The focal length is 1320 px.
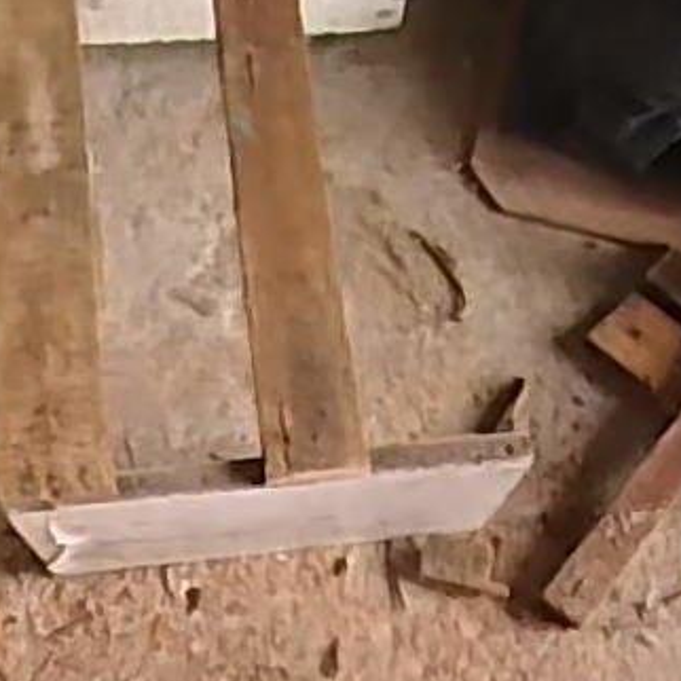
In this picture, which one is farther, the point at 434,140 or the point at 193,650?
the point at 434,140

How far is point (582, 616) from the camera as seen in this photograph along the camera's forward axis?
72.6 cm

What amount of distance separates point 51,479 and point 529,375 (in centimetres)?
33.3

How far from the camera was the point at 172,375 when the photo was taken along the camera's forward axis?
807mm

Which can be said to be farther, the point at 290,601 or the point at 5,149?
the point at 290,601

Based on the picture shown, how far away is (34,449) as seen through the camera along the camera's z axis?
59.6 centimetres

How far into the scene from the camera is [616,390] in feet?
2.623

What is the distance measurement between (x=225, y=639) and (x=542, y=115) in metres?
0.392

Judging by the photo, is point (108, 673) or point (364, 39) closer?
point (108, 673)

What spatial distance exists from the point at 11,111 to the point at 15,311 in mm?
103

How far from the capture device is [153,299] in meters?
0.827

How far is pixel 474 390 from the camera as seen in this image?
811 millimetres

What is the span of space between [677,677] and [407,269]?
0.971 feet

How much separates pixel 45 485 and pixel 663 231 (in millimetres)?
430

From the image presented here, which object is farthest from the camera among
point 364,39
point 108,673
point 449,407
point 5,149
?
point 364,39

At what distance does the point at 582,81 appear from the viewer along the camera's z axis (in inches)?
33.16

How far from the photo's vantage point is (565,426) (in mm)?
795

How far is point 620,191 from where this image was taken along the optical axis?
0.850 meters

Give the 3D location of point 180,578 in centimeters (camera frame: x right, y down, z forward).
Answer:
(-9.1, 13.6, 74.9)

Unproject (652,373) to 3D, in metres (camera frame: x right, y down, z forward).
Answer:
(0.187, 0.020, 0.795)

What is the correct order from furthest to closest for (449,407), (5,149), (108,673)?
(449,407) → (108,673) → (5,149)

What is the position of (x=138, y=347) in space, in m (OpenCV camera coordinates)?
(-0.124, 0.005, 0.812)

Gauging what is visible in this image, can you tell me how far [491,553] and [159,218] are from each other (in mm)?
303
